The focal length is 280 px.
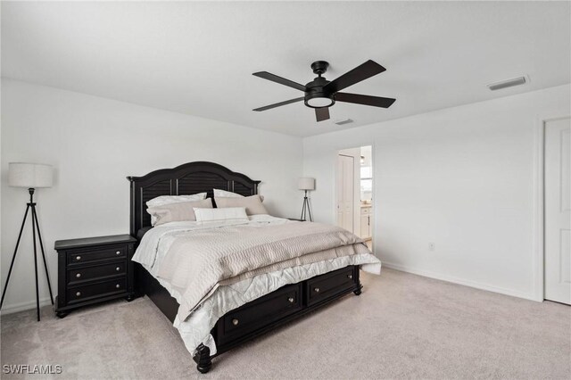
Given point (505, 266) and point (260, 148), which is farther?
point (260, 148)

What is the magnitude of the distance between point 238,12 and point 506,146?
3426 mm

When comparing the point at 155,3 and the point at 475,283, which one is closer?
the point at 155,3

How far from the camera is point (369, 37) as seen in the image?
2.06 m

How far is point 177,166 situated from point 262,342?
2733 millimetres

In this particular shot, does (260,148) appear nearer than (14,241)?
No

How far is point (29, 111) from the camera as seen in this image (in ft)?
9.64

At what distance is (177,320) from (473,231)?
3.64 meters

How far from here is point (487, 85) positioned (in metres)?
2.97

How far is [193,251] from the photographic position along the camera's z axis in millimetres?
2180

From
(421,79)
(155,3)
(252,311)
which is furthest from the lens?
(421,79)

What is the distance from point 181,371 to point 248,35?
8.05 ft

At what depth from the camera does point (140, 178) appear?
11.9ft

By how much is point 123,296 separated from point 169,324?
873mm

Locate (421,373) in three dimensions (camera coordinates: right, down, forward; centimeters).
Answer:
(94, 127, 190)

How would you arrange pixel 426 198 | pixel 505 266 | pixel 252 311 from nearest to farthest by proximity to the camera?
pixel 252 311
pixel 505 266
pixel 426 198

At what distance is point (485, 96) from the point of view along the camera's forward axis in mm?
3334

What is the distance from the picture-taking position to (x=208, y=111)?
396 cm

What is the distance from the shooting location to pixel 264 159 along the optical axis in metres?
5.18

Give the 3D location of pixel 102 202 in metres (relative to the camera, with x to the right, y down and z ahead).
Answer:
(-2.25, 0.15, 3.38)

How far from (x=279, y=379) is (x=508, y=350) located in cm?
182

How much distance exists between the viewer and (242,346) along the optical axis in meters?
2.22

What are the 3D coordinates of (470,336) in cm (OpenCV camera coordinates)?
(158, 125, 236)
